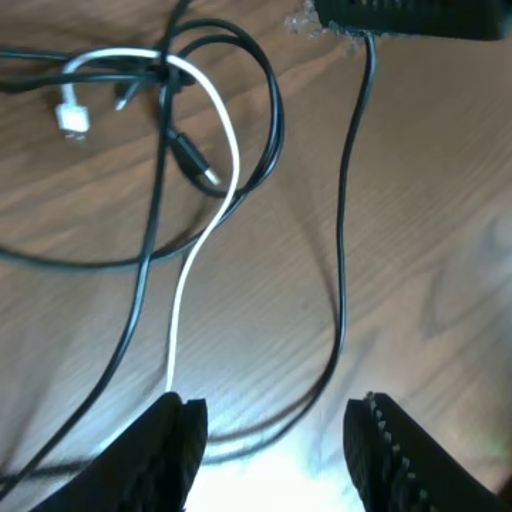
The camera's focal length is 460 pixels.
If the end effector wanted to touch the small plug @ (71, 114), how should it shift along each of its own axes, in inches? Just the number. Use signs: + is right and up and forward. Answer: [-4.5, 1.2, 7.8]
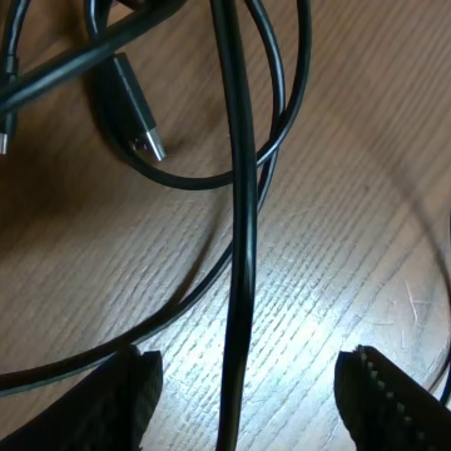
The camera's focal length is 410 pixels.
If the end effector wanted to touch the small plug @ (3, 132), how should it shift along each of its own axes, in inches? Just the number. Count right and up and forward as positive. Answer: [-3.4, 1.6, 2.8]
